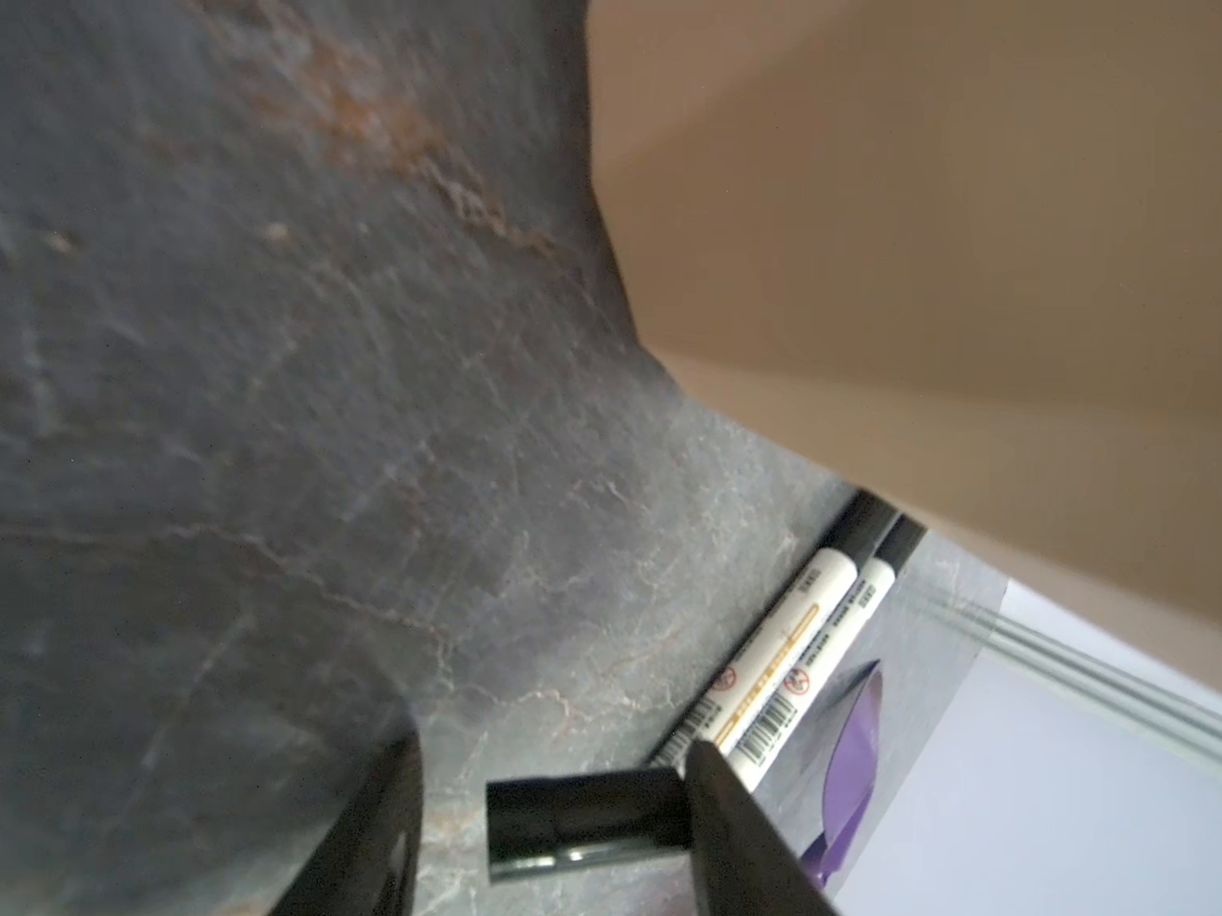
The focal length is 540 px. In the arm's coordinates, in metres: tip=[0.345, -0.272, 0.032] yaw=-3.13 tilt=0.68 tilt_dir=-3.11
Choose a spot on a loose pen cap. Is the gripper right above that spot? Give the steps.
Loose pen cap: at (580, 823)
Going straight down, the gripper lands at: (536, 781)
Gap right in the picture ≈ 0.000 m
Gap up in the picture ≈ 0.001 m
Picture right, in the arm's axes = (cos(yaw), sin(yaw)) = (cos(-3.13), sin(-3.13)) = (-1.000, -0.012)
Picture up, in the arm's axes = (-sin(yaw), cos(yaw)) = (0.012, -1.000)
Move = gap right * picture right + gap up * picture up = 0.000 * (-1.000, -0.012) + 0.001 * (0.012, -1.000) = (0.000, -0.001) m
New position = tip + move = (0.345, -0.272) + (0.000, -0.001) = (0.345, -0.273) m
Length of the move = sqrt(0.000^2 + (-0.001)^2) = 0.001 m
Lined up (within 0.02 m)? 0.001 < 0.02, so yes
